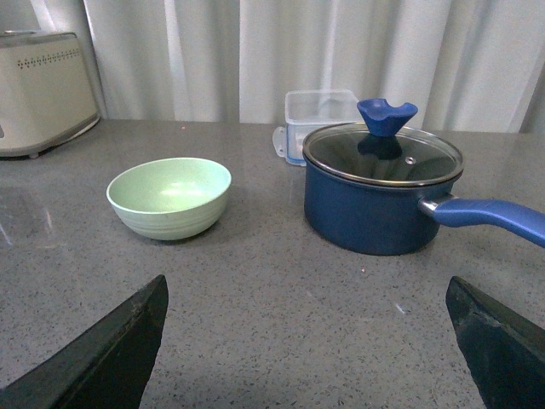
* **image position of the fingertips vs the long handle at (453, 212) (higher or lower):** lower
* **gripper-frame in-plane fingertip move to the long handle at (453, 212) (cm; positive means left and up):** [-14.3, -7.4]
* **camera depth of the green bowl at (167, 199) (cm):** 42.9
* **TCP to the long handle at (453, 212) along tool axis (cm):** 16.7
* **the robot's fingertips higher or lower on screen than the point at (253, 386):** higher
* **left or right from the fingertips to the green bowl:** left
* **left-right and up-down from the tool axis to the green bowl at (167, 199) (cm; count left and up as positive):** [14.3, -13.6]
